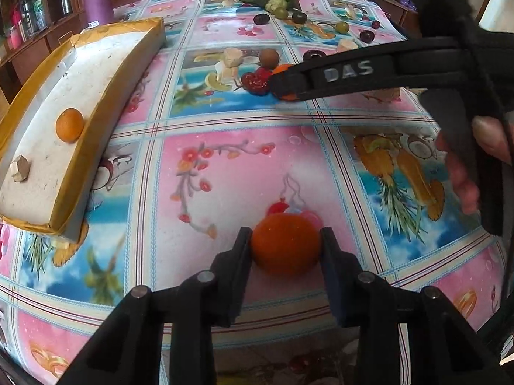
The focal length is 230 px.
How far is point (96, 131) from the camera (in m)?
0.13
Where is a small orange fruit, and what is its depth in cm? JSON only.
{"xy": [285, 247], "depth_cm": 9.6}
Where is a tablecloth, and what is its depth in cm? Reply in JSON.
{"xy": [229, 172], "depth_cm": 15.2}
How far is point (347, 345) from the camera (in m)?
0.10
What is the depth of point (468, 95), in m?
0.07
